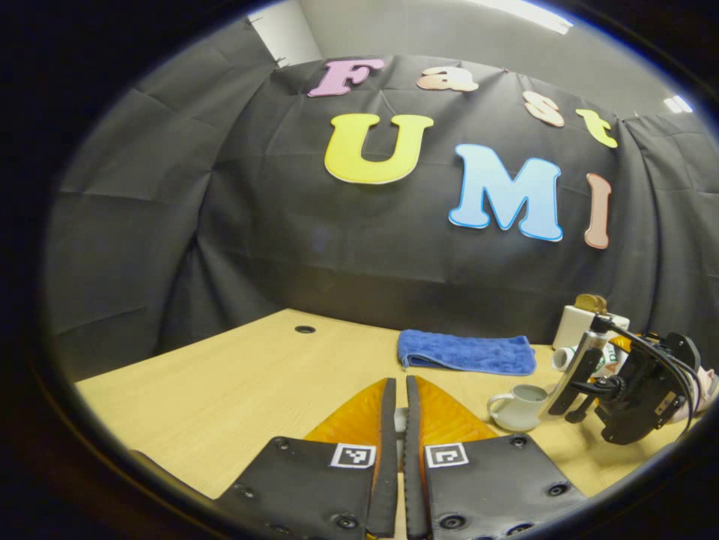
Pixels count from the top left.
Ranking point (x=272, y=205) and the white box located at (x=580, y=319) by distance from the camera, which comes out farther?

point (x=272, y=205)

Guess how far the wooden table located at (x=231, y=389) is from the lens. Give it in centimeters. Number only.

30.5

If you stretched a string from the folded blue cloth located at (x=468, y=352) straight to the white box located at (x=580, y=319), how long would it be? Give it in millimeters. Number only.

390

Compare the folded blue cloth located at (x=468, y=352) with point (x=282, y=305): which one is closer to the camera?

folded blue cloth located at (x=468, y=352)

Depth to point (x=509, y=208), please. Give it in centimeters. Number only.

61.4

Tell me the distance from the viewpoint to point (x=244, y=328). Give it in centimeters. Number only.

57.5

